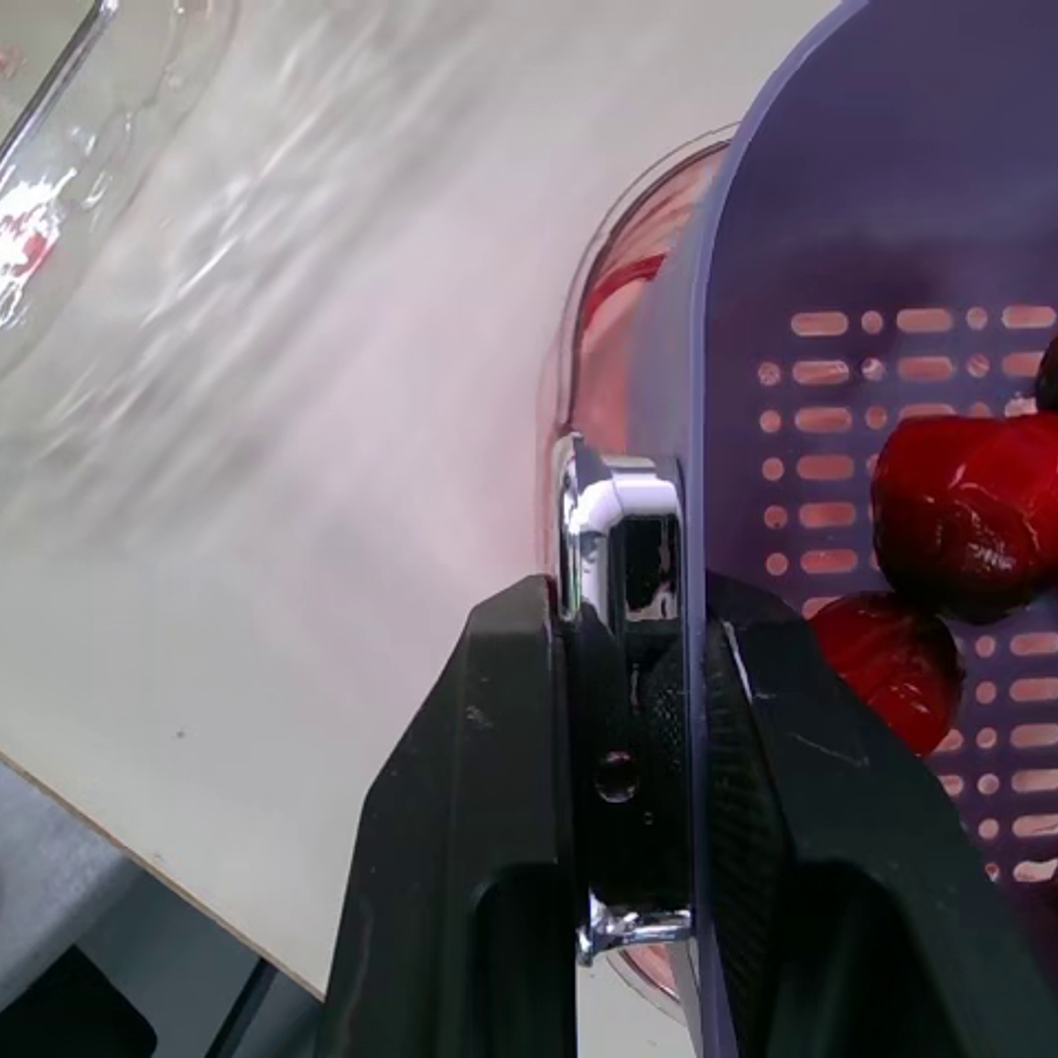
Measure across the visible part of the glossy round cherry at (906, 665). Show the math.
True size ≈ 2.3 cm
Edge pixels: (841, 600), (955, 714)
Size in pixels = √((955 - 841)² + (714 - 600)²) = 161 px
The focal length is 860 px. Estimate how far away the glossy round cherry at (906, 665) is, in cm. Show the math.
Distance from the camera = focal length · true size / size in pixels = 860 · 2.3 / 161 = 12.3 cm
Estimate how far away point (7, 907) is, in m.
0.340
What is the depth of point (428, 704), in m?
0.072
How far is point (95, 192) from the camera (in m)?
0.199
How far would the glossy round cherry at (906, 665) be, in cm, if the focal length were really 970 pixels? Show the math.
Distance from the camera = focal length · true size / size in pixels = 970 · 2.3 / 161 = 13.9 cm
